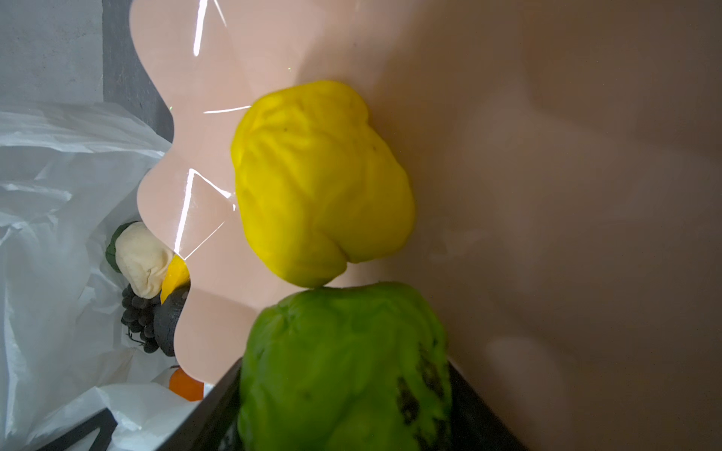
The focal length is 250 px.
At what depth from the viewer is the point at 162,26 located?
0.110m

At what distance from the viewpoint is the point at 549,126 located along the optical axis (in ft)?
0.216

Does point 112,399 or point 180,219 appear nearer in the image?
point 180,219

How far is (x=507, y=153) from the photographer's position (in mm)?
70

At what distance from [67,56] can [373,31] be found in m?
0.602

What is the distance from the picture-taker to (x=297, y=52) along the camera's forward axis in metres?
0.097

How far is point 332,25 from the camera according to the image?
84mm

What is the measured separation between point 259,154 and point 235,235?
114mm

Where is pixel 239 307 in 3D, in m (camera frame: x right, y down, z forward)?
(-0.075, 0.054, 0.179)

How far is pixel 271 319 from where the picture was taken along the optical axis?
0.252 feet

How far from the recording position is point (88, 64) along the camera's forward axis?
42.8 centimetres

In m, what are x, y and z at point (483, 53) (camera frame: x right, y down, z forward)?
(0.037, -0.044, 0.069)

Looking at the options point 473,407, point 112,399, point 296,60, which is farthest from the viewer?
point 112,399

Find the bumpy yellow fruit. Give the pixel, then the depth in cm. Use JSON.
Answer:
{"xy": [320, 183], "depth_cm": 6.5}

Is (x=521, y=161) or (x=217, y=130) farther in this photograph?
(x=217, y=130)

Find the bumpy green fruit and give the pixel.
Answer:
(343,367)

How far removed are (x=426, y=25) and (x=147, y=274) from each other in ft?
1.177

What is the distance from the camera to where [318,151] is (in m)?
0.065

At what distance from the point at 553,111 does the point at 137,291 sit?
1.314 feet
